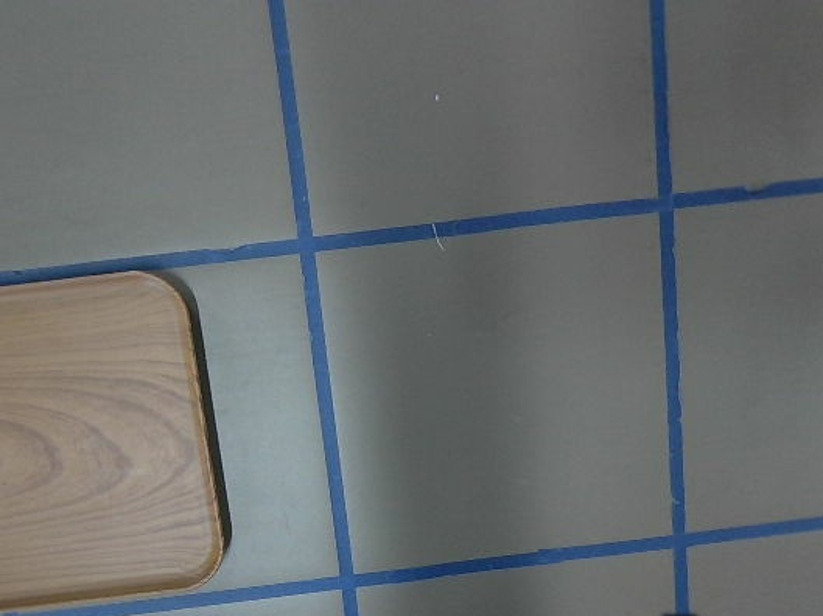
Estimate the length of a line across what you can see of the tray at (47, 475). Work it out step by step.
True size ≈ 22.4 cm
Opposite edges: (14, 287), (52, 604)
Apparent size = √((52 - 14)² + (604 - 287)²) = 319 px
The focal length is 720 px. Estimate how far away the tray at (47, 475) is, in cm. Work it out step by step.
Depth = focal length × true size / apparent size = 720 × 22.4 / 319 = 50.6 cm
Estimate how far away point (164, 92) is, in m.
0.460
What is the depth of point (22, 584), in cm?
50.8
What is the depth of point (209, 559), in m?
0.507
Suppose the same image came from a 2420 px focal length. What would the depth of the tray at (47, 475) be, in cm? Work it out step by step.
Depth = focal length × true size / apparent size = 2420 × 22.4 / 319 = 169.9 cm
